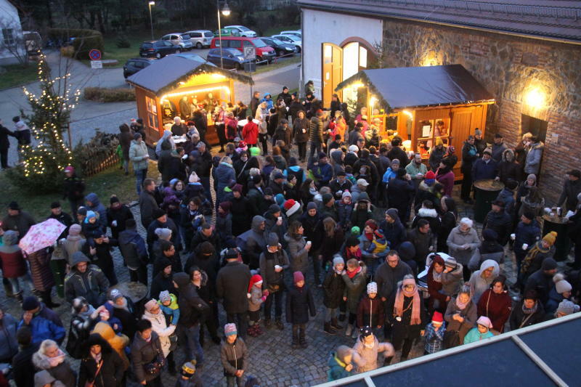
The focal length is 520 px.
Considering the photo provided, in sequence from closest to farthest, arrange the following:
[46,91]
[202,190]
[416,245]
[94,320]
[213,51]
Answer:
[94,320], [416,245], [202,190], [46,91], [213,51]

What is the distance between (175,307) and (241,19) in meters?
48.2

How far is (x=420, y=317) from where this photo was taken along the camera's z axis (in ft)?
22.7

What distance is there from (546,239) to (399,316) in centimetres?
257

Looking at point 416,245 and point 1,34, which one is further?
point 1,34

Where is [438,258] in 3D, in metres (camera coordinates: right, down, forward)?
(2.07, 0.92, 7.26)

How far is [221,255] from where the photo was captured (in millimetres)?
7895

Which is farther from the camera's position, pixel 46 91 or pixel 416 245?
pixel 46 91

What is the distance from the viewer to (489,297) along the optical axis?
6727mm

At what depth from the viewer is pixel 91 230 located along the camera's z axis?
842 centimetres

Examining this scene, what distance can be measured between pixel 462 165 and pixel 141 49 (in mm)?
28837

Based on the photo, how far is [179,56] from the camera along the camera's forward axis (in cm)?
1723

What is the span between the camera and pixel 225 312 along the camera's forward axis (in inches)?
335

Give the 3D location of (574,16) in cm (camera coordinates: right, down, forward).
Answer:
(622, -388, 1134)

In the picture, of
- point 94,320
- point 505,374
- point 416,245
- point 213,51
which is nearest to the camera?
point 505,374

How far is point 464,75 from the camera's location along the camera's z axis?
1437 centimetres

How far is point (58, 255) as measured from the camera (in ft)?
26.7

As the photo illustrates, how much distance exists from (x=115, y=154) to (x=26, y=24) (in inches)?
1032

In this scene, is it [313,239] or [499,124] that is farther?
[499,124]

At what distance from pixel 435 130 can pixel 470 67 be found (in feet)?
8.71

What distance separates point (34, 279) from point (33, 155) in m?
6.10

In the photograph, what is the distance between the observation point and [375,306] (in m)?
7.04

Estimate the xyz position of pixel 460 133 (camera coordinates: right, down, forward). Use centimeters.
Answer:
(444, -156, 1354)
